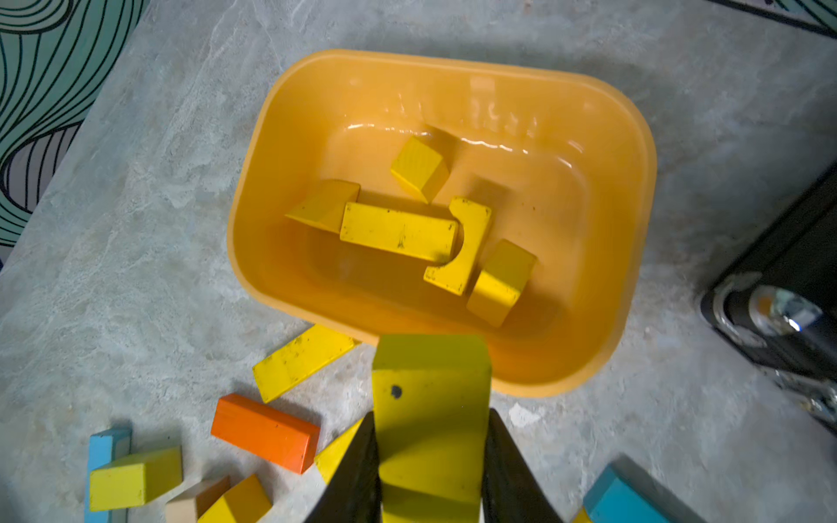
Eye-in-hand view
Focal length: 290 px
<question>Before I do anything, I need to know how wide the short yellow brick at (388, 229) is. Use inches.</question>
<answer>1.1 in</answer>
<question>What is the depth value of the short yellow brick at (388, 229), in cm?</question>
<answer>21.9 cm</answer>
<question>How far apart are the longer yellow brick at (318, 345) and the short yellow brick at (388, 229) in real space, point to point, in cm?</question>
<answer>10.0 cm</answer>
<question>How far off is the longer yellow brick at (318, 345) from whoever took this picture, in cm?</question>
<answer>22.8 cm</answer>
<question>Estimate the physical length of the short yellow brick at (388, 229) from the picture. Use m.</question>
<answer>0.087 m</answer>
